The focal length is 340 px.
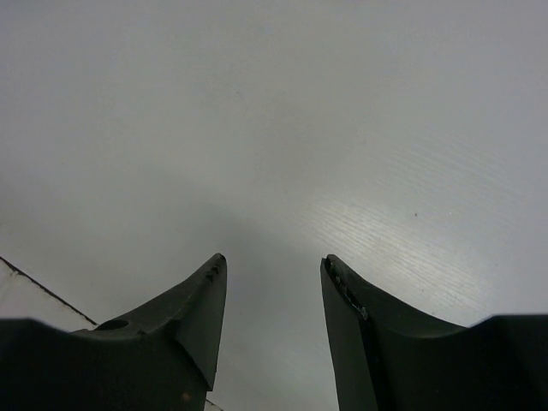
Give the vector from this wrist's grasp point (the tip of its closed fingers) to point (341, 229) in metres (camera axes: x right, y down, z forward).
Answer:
(0.058, -0.004, 0.152)

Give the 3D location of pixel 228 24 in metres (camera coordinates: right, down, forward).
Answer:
(-0.050, -0.184, 0.335)

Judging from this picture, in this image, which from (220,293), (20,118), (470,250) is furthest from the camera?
(20,118)

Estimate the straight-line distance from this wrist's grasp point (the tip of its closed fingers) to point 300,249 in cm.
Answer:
15.6

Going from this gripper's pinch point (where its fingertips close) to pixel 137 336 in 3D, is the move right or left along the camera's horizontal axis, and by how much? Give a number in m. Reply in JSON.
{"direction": "left", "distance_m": 0.023}

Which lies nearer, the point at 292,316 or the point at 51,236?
the point at 292,316

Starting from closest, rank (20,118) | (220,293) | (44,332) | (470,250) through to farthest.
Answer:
(44,332) < (220,293) < (470,250) < (20,118)

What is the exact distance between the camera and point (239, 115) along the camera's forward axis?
1.059 ft

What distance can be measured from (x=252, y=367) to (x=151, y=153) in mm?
222

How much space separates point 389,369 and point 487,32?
352 millimetres

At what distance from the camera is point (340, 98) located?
313 mm

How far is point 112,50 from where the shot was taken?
34.7 cm

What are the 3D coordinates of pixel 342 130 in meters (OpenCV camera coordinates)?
(0.060, -0.071, 0.310)

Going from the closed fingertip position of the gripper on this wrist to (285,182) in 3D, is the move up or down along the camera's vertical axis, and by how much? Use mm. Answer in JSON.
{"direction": "up", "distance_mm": 46}

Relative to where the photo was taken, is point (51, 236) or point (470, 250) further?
point (51, 236)

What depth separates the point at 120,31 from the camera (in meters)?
0.348

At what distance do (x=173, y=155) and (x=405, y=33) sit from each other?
24.8 centimetres

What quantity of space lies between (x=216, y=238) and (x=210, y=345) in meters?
0.209

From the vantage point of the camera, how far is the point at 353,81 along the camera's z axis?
313mm

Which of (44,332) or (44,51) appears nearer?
(44,332)

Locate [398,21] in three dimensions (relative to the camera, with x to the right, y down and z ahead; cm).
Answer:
(11.4, -17.6, 31.5)

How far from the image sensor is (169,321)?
0.076 meters

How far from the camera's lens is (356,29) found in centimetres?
31.9

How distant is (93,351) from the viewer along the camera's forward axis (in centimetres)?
4.5

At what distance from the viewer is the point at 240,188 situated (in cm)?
31.5

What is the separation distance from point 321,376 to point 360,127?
224 mm

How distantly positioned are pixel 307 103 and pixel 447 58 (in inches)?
5.25
